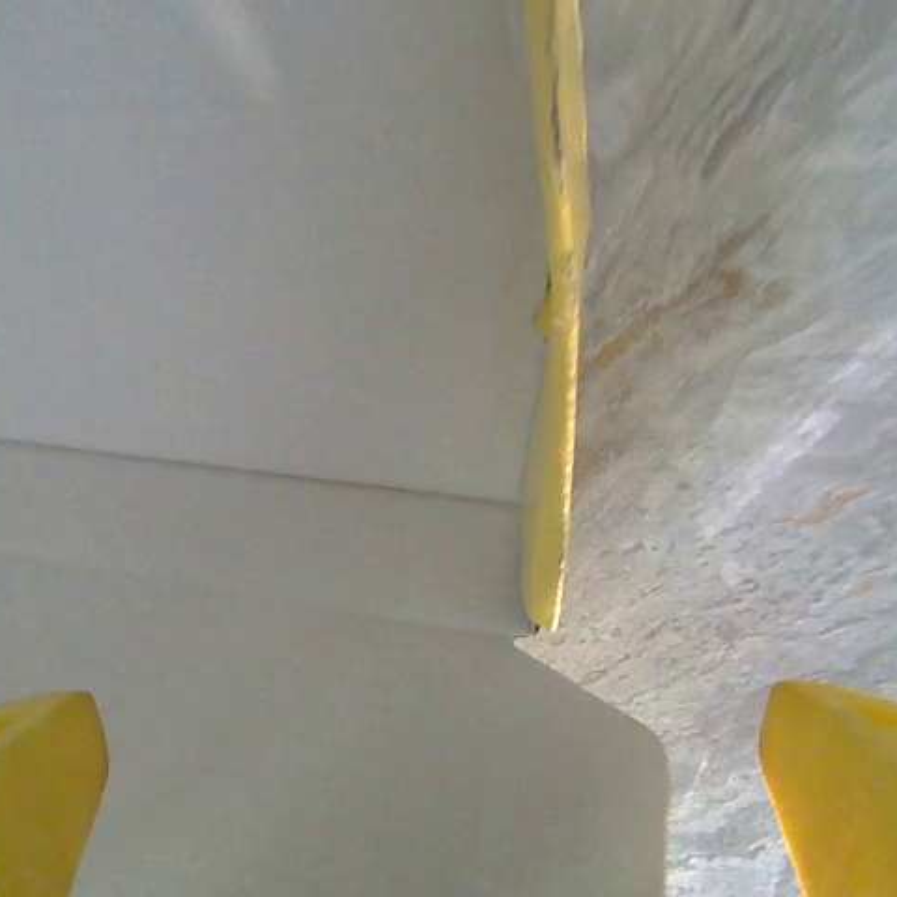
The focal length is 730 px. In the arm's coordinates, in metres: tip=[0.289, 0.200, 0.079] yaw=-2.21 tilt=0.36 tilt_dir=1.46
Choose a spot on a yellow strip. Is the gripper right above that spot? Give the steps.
Yellow strip: at (555, 412)
Where the gripper would land: (530, 446)
Gap right in the picture ~ 0.004 m
Gap up in the picture ~ 0.009 m
Picture right, in the arm's axes = (cos(yaw), sin(yaw)) = (cos(-2.21), sin(-2.21)) = (-0.597, -0.803)
Picture up, in the arm's axes = (-sin(yaw), cos(yaw)) = (0.803, -0.597)
Move = gap right * picture right + gap up * picture up = 0.004 * (-0.597, -0.803) + 0.009 * (0.803, -0.597) = (0.005, -0.009) m
New position = tip + move = (0.289, 0.200) + (0.005, -0.009) = (0.294, 0.191) m
Length of the move = sqrt(0.005**2 + (-0.009)**2) = 0.010 m
Lined up (within 0.02 m)? 0.010 < 0.02, so yes
